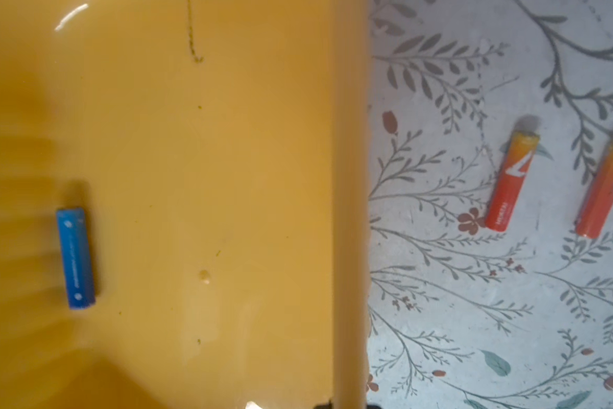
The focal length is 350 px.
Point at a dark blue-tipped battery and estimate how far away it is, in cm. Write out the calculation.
Pixel: (71, 218)
Edge pixels: (70, 208), (83, 308)
Size in the image = √((83 - 70)² + (308 - 208)²) = 101 px
Physical size ≈ 4.4 cm
Distance from the camera = focal length × physical size / size in the image = 350 × 4.4 / 101 = 15.2 cm
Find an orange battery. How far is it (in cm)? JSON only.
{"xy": [523, 141], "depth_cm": 15.1}
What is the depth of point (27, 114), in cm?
13.3
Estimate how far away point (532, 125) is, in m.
0.156
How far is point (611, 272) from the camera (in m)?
0.187
